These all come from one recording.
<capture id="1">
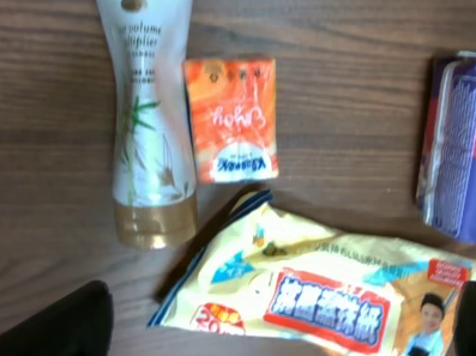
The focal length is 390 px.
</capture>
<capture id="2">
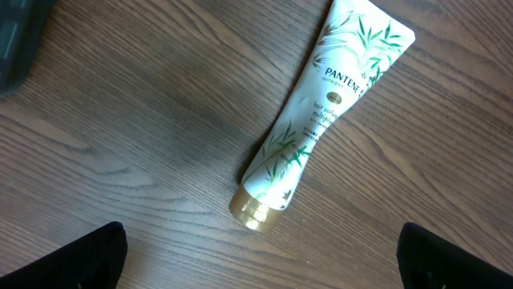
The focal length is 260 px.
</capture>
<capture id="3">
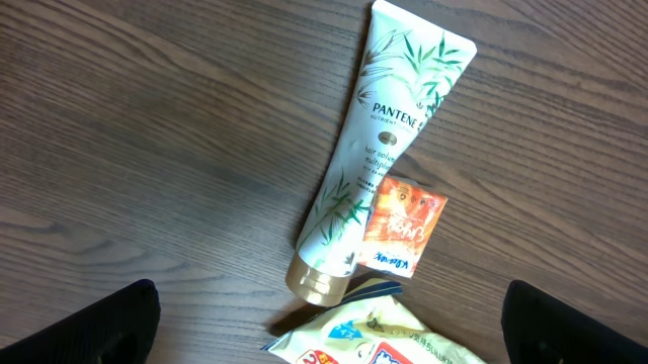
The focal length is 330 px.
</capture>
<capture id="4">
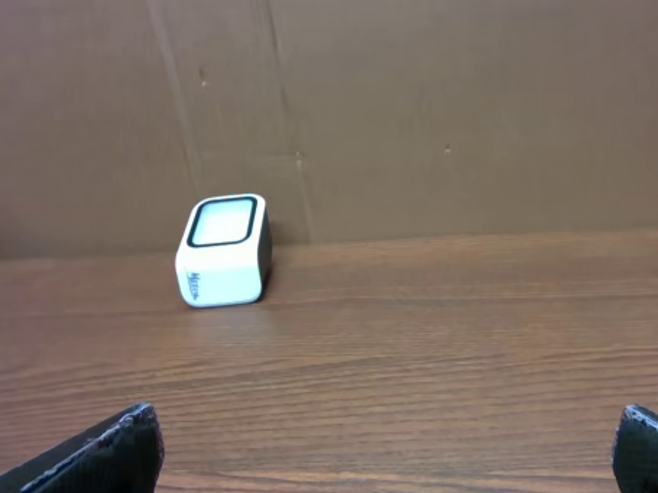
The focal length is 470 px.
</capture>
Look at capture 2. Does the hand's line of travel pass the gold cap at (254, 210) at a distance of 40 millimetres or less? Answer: no
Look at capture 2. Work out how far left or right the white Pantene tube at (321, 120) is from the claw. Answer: right 50 millimetres
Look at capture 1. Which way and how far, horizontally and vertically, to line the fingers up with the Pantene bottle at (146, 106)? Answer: left 63 millimetres and up 15 millimetres
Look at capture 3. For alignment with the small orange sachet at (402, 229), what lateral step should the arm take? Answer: right 59 millimetres
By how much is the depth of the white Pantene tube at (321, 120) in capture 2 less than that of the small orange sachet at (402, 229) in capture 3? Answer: 51 millimetres
